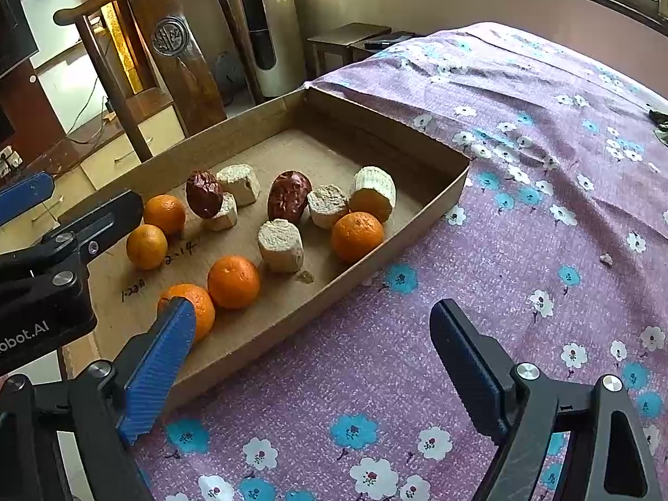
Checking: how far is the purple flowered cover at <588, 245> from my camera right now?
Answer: Depth: 19.5 cm.
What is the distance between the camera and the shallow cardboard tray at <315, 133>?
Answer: Approximately 34.1 cm.
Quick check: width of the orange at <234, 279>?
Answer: About 3.3 cm across.
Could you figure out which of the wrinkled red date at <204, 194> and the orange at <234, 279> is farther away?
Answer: The wrinkled red date, I'd say.
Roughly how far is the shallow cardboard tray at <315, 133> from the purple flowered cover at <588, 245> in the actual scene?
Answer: Close to 28.3 cm.
